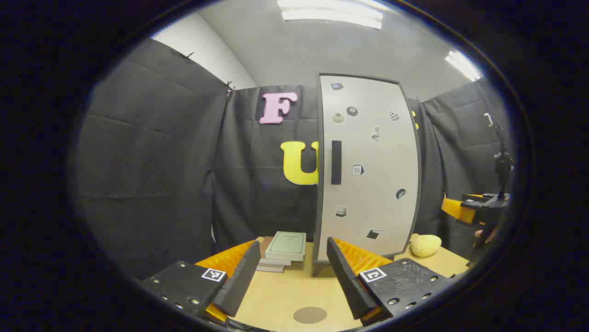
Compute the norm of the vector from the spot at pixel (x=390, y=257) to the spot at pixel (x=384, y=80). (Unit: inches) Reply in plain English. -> 33.1 inches or so.
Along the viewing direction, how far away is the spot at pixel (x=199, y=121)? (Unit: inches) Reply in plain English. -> Depth: 39.7 inches.
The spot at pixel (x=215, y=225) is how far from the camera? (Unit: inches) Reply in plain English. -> 39.5 inches, roughly.
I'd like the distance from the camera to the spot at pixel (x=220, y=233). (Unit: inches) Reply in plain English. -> Its depth is about 39.3 inches.
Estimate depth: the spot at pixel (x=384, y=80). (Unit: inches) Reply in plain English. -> Maybe 17.4 inches.
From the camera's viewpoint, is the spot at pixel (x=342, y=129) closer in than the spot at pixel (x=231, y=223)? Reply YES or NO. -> YES.
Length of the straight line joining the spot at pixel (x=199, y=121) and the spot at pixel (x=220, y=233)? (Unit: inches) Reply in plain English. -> Straight line: 42.1 inches.
